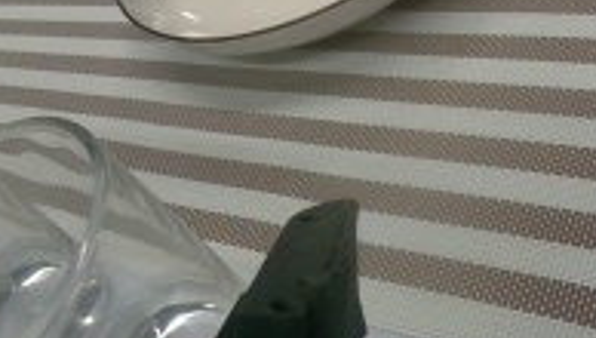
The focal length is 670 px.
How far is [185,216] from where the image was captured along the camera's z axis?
25.9 cm

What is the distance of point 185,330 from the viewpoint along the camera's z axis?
22.3 centimetres

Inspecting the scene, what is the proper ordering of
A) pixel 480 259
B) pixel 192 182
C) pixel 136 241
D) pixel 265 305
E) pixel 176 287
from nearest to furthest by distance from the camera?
pixel 265 305 < pixel 136 241 < pixel 480 259 < pixel 176 287 < pixel 192 182

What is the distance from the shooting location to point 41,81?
36.3 cm

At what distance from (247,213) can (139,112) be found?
9.1 cm

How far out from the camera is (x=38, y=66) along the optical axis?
372mm

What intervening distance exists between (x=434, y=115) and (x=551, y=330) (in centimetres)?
9.0

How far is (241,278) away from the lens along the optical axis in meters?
0.226

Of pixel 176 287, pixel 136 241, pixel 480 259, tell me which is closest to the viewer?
pixel 136 241

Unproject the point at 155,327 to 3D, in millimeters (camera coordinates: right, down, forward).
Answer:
(-44, 51, 222)

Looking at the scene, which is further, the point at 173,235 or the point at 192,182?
the point at 192,182

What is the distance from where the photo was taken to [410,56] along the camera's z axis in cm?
25.3

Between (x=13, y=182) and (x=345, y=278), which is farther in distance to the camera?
(x=13, y=182)

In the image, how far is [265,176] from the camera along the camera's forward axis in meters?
0.251

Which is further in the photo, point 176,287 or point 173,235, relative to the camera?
point 176,287

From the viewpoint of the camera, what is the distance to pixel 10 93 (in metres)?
0.368

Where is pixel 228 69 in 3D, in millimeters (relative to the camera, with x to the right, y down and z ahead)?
(-28, -42, 299)

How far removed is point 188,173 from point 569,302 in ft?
0.513

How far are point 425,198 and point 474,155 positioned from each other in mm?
22

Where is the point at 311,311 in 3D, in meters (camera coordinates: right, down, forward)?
(0.002, 0.016, 0.076)

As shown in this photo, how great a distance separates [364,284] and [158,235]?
63mm

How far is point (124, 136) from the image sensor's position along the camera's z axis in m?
0.305

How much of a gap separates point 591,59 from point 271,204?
0.396ft
